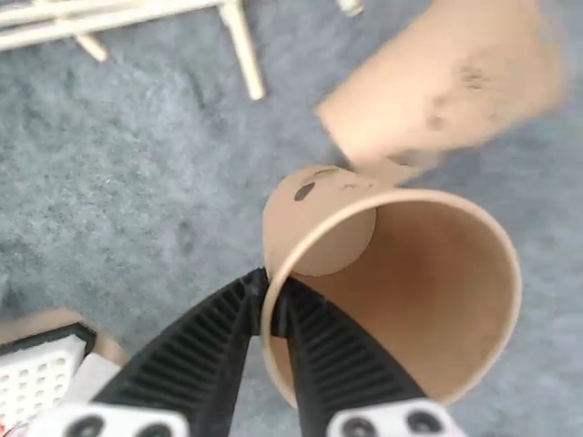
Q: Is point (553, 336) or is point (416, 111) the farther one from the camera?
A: The more distant is point (553, 336).
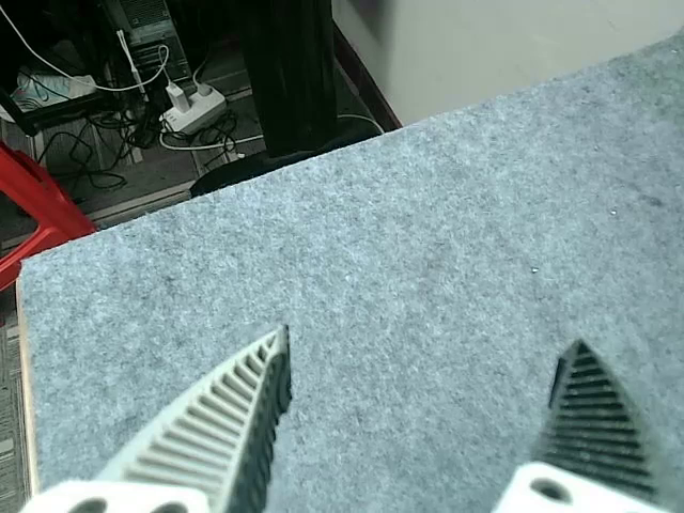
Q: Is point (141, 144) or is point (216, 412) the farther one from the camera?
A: The more distant is point (141, 144).
